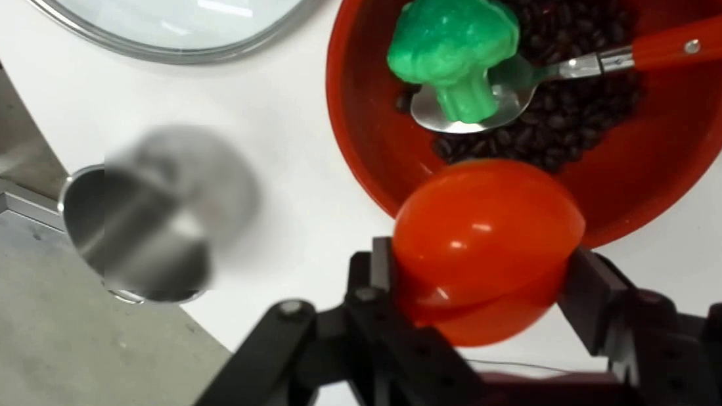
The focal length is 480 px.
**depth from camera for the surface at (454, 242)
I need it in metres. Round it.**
0.14

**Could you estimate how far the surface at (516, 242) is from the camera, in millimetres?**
142

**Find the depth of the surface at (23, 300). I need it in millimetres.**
1809

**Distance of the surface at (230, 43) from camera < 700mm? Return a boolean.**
True

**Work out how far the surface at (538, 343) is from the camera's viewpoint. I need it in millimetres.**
334

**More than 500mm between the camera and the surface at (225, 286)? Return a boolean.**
False

